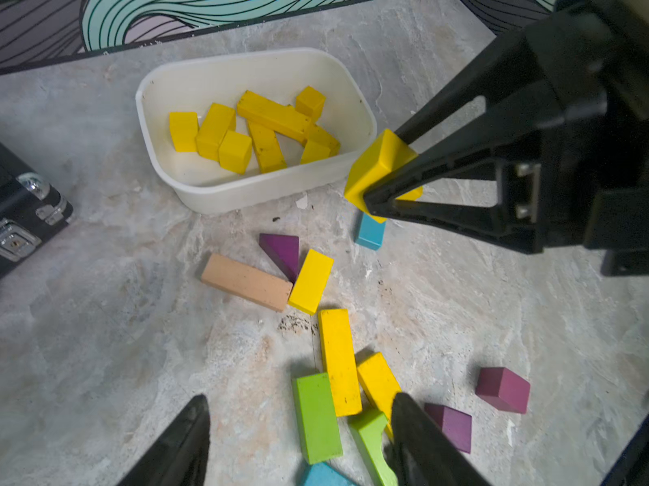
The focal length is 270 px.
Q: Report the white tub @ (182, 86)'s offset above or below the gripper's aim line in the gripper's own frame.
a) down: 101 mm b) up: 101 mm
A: b) up: 101 mm
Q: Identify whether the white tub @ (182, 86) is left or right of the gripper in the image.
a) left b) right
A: a) left
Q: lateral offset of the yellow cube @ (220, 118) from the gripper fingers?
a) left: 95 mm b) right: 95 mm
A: a) left: 95 mm
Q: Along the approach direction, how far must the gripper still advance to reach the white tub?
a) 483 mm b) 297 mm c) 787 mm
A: b) 297 mm
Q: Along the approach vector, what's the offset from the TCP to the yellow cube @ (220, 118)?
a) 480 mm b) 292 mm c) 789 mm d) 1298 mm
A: b) 292 mm
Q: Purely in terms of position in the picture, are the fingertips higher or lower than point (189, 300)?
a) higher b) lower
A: b) lower
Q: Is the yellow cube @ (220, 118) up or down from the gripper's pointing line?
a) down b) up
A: b) up
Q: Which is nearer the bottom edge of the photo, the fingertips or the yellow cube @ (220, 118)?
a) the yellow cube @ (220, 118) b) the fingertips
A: b) the fingertips
